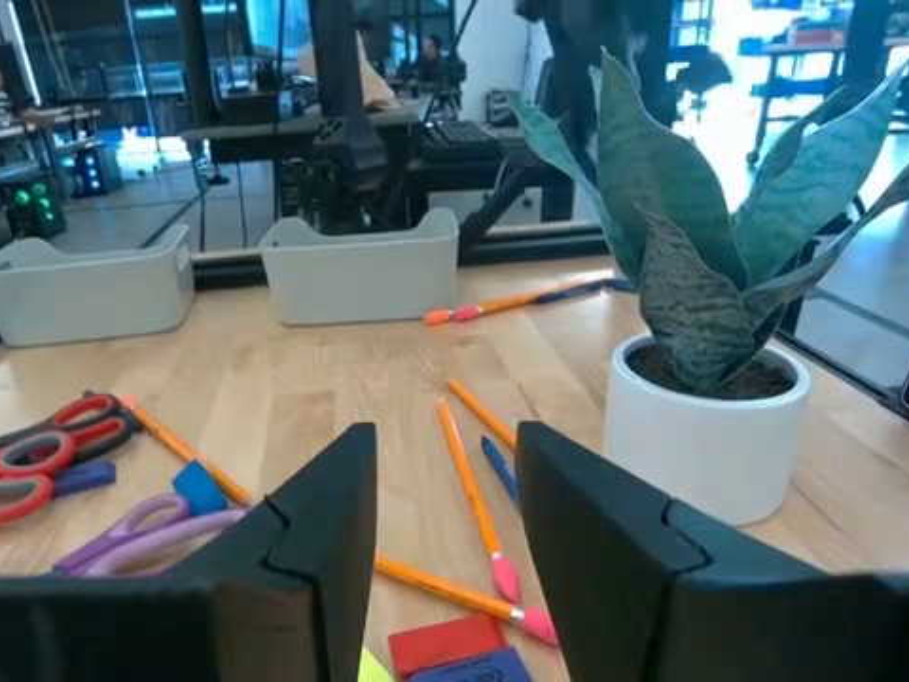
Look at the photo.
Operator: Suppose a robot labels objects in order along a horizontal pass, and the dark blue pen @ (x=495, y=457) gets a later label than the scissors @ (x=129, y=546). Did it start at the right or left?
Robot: Left
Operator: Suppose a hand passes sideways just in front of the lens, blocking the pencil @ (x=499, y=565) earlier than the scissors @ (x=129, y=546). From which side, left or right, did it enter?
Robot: Right
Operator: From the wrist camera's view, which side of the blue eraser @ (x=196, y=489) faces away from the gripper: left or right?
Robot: Left
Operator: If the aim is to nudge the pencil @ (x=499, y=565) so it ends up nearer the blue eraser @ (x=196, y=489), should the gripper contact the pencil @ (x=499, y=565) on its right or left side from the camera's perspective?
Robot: Right
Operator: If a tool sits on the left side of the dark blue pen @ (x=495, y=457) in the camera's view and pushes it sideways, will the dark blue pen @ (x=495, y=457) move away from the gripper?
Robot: Yes
